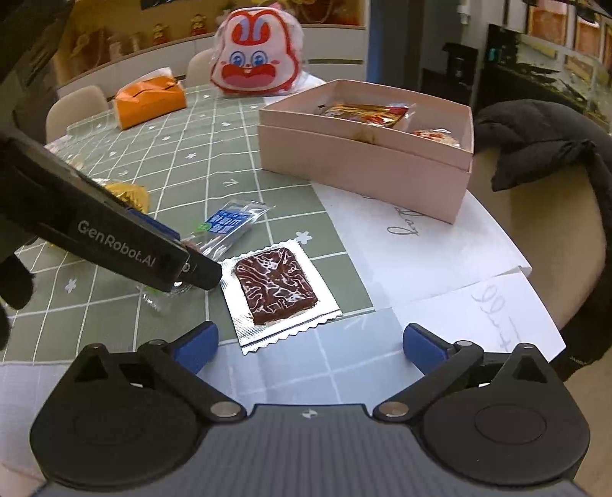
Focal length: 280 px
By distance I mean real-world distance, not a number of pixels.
pixel (209, 280)–pixel (439, 319) distance ... 14 centimetres
pixel (221, 255) distance from viewpoint ... 20 centimetres
pixel (439, 319) camera range ... 16 centimetres
3D dist pixel (207, 71) to pixel (403, 180) ... 119 centimetres
further back: pixel (209, 280) or pixel (207, 71) ... pixel (207, 71)
nearer the camera, pixel (403, 180) or pixel (303, 28) ... pixel (403, 180)
pixel (223, 289) camera depth ... 18 centimetres
